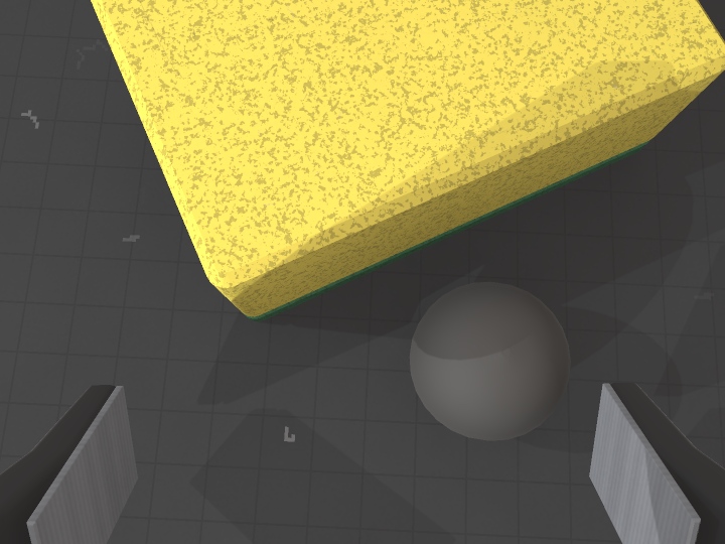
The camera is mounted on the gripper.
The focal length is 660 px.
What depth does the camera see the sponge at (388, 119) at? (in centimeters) Roughly 11.3cm
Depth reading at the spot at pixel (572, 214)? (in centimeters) Roughly 15.2cm
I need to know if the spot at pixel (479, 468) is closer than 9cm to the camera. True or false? False
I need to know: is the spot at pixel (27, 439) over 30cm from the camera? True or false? False
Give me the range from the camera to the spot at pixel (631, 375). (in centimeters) Roughly 14.4cm
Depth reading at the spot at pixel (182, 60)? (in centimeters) Roughly 11.5cm
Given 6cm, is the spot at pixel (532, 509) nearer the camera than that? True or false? False
